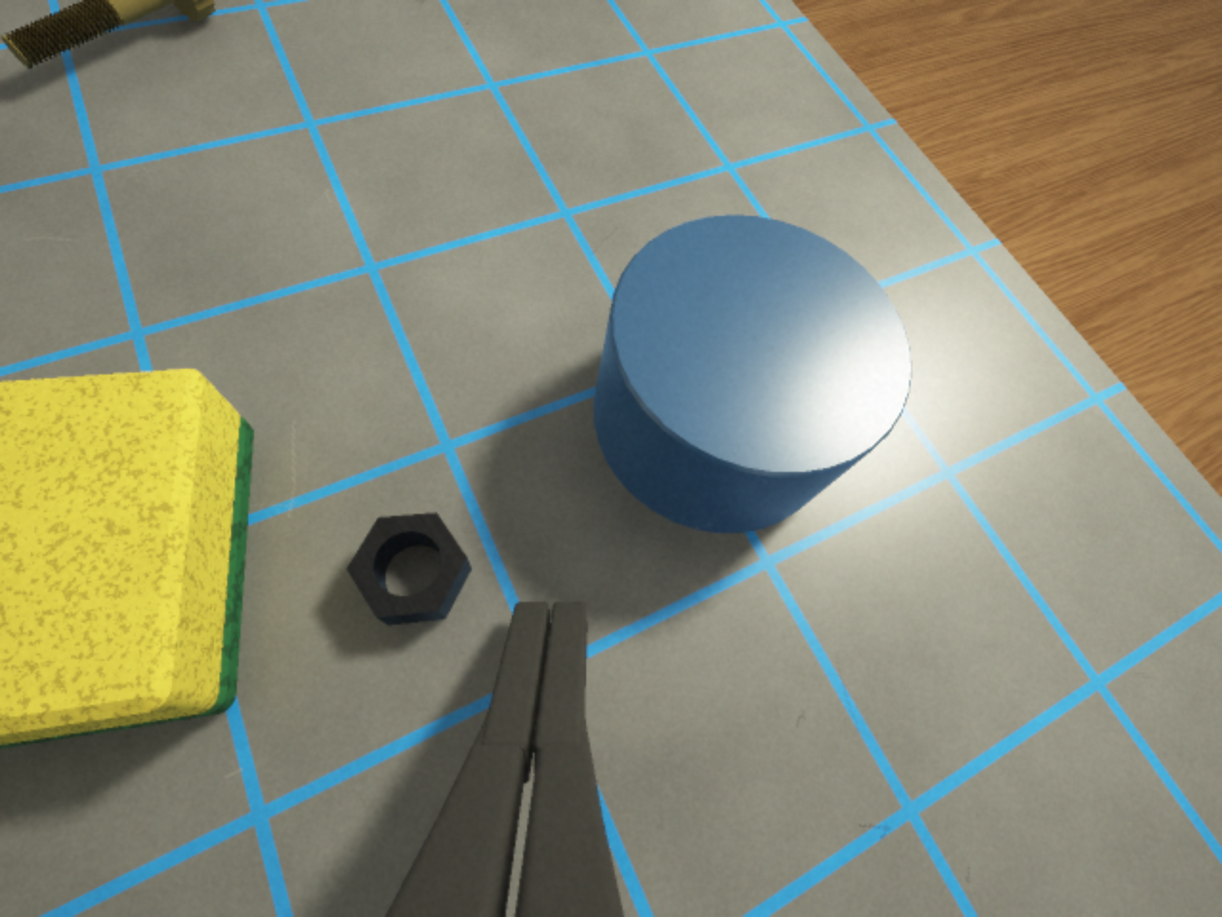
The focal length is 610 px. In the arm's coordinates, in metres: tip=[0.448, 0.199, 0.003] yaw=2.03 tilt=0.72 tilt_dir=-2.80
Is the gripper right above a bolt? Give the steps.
Bolt: at (88, 23)
Going straight down, the gripper lands at: (551, 620)
Gap right in the image: about -0.125 m
Gap up in the image: about 0.152 m
Image right, in the arm's axes = (cos(yaw), sin(yaw)) = (cos(2.03), sin(2.03)) = (-0.443, 0.896)
Image up, in the arm's axes = (-sin(yaw), cos(yaw)) = (-0.896, -0.443)
Move = gap right * image right + gap up * image up = -0.125 * (-0.443, 0.896) + 0.152 * (-0.896, -0.443) = (-0.081, -0.179) m
New position = tip + move = (0.448, 0.199) + (-0.081, -0.179) = (0.367, 0.020) m
Distance to move = sqrt((-0.081)^2 + (-0.179)^2) = 0.196 m
Lined up (within 0.02 m)? 0.196 >= 0.02, so no
